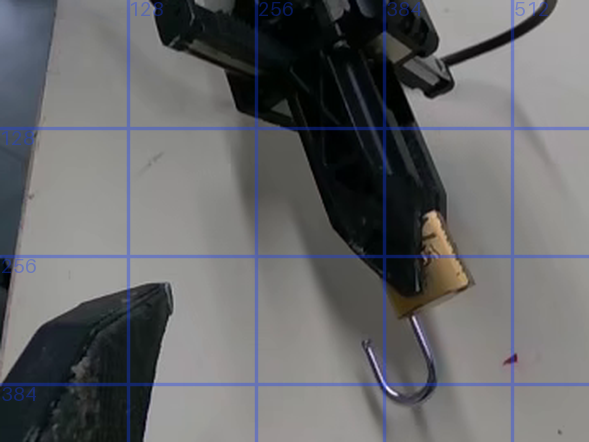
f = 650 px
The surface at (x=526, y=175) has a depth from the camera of 27.6 cm.
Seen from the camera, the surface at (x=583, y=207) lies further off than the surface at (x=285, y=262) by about 3.6 cm.
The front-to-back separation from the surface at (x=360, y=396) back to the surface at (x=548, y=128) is 9.2 cm.
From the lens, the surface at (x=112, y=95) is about 27.3 cm away.
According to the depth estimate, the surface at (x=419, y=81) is 22.2 cm from the camera.
